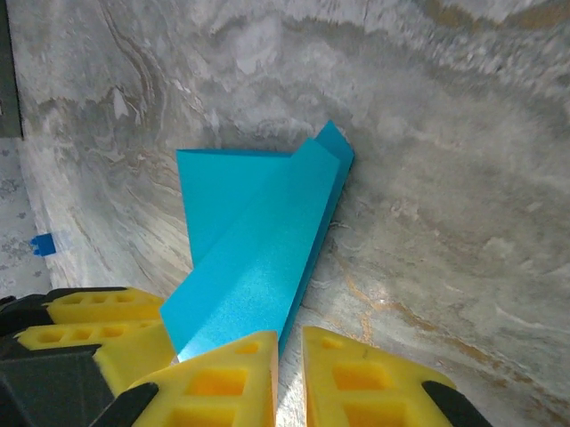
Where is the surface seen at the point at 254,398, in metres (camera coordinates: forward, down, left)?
(0.060, 0.032, 0.006)

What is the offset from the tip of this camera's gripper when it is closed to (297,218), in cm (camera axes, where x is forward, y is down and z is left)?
(0.4, -3.4, -0.2)

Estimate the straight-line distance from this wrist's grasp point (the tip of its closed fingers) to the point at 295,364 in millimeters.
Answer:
52

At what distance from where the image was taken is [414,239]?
0.089m

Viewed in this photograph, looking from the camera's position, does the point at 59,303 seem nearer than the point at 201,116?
No

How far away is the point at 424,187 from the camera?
8.4cm

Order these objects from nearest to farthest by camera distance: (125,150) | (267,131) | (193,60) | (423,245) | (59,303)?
(423,245) → (267,131) → (193,60) → (59,303) → (125,150)

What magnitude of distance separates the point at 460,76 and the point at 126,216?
0.233 m

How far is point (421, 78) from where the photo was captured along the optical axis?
78mm

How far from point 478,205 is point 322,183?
3.6 centimetres

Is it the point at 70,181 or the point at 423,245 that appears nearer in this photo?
the point at 423,245

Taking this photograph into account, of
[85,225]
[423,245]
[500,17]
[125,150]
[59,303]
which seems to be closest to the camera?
[500,17]

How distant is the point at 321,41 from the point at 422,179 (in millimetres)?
47

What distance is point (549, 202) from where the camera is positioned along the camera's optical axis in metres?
0.066

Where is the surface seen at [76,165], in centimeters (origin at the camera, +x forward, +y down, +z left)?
(32.0, -4.5, 19.5)

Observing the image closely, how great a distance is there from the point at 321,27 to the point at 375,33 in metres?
0.018

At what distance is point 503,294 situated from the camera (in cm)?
7.6

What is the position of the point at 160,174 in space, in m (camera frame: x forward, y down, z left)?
(0.190, -0.021, 0.069)

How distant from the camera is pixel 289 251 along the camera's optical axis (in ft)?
0.338

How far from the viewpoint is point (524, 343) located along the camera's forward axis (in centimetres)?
7.5

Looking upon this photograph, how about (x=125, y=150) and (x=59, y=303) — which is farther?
(x=125, y=150)

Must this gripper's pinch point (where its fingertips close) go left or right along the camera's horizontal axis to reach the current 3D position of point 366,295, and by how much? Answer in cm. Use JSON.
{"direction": "right", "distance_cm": 2.3}

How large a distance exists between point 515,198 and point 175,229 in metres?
0.163

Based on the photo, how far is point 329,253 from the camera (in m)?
0.112

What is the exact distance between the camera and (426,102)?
0.259 feet

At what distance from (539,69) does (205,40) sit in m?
0.113

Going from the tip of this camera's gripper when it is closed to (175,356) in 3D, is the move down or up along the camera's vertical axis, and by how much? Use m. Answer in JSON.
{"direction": "down", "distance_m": 0.031}
